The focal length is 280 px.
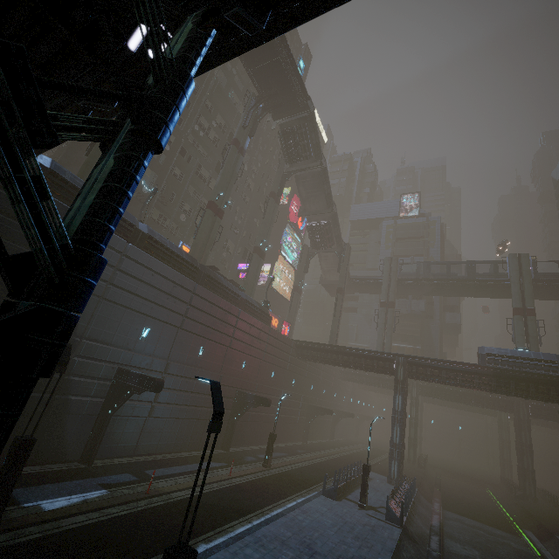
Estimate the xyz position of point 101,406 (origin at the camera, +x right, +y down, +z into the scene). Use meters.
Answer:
(-9.96, 7.12, 15.66)

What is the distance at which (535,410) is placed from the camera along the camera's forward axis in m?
38.1

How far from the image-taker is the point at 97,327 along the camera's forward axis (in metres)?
15.7

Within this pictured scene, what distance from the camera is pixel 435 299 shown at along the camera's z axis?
5453cm

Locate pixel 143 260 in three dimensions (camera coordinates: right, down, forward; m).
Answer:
(-8.66, -1.20, 17.81)

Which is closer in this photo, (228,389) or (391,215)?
(228,389)

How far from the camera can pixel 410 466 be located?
131ft

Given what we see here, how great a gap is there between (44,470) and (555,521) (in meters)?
44.1

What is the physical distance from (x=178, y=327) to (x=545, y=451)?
86304mm

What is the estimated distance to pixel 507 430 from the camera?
4966 centimetres

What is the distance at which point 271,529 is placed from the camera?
12.6m

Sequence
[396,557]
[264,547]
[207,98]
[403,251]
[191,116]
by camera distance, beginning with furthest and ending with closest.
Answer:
[403,251] → [207,98] → [191,116] → [396,557] → [264,547]

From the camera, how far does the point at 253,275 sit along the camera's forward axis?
35625mm

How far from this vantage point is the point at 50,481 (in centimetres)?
1213

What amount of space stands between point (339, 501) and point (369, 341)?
43878 millimetres

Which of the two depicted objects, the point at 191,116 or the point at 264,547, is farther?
the point at 191,116

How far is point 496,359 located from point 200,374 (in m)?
26.9

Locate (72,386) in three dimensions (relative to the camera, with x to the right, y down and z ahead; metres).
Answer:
(-10.70, 5.54, 14.48)

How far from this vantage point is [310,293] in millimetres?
78125

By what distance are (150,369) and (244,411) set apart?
1025 cm

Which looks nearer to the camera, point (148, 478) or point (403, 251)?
point (148, 478)

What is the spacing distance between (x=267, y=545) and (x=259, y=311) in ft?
67.0

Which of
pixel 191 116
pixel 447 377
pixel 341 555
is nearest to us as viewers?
pixel 341 555
